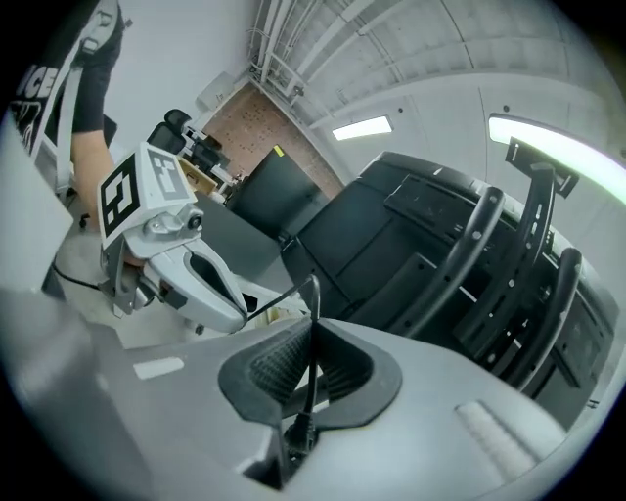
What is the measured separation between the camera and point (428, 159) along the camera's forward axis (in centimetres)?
147.1

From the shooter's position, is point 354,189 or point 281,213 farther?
point 281,213

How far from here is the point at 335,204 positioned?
0.567 meters

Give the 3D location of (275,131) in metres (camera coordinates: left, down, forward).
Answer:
(0.876, -2.455, 2.573)

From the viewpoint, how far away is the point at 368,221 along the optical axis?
45.0 cm

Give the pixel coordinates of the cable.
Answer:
[312,385]

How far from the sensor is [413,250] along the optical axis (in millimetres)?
325

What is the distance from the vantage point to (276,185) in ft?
2.029

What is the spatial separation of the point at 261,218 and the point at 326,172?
331.8cm

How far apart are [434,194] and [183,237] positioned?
1.513ft

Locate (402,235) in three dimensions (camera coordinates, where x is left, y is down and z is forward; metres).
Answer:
(-0.230, -0.033, 0.362)

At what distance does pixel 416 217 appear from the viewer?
0.946 ft

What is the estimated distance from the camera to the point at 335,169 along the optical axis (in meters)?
3.384

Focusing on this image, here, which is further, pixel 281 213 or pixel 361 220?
pixel 281 213

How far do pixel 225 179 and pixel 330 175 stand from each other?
2434 millimetres

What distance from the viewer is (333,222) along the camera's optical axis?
1.745 feet

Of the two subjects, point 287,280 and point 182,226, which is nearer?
point 182,226

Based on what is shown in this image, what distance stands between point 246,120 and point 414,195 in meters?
3.523
